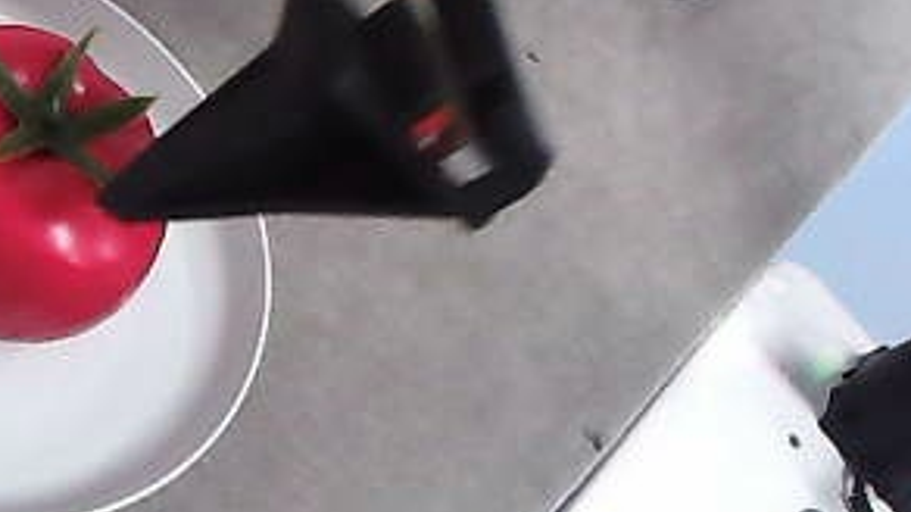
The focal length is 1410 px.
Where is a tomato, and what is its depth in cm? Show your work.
Location: (4, 192)
Edges: (15, 26), (15, 338)
Size in pixels = 338 − 26 = 312 px
True size ≈ 8.3 cm
Depth = focal length × true size / size in pixels = 1410 × 8.3 / 312 = 37.5 cm
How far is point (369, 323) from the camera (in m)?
0.483
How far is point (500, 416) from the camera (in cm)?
49.6
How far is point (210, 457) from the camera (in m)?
0.435
